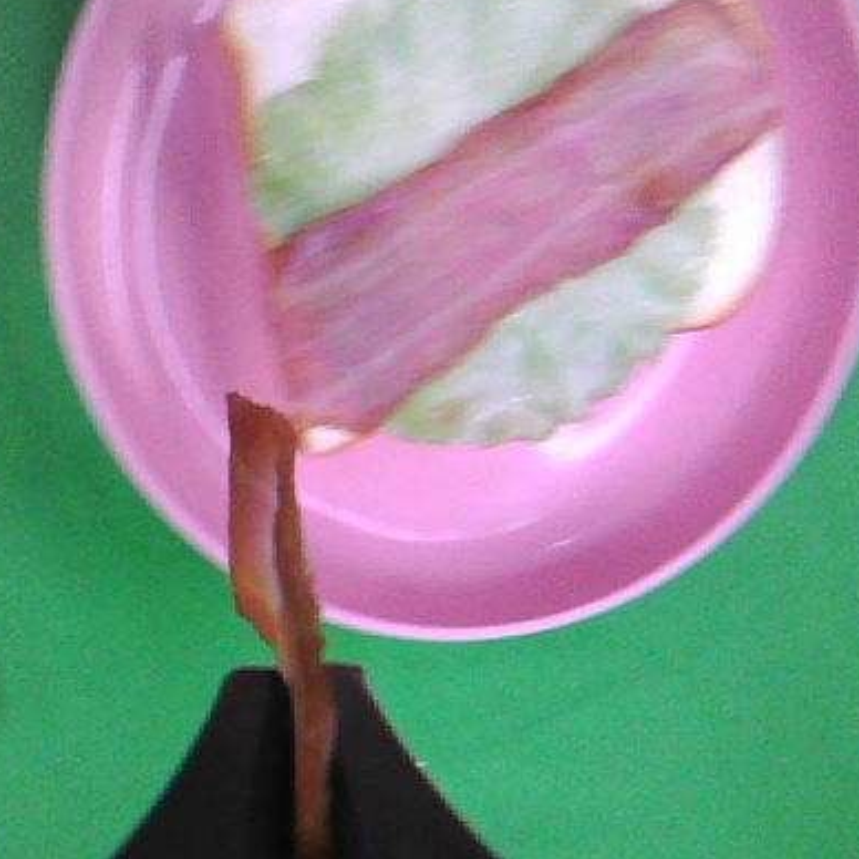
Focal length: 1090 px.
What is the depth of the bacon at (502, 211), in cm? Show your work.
Actual span ~ 13.8 cm
Edge pixels: (284, 365), (751, 37)
Span in pixels = sqrt((751 - 284)**2 + (365 - 37)**2) = 571 px
Distance = focal length * actual span / span in pixels = 1090 * 13.8 / 571 = 26.3 cm
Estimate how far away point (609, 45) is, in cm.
26.2
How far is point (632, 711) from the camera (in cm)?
32.0
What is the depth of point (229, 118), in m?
0.27
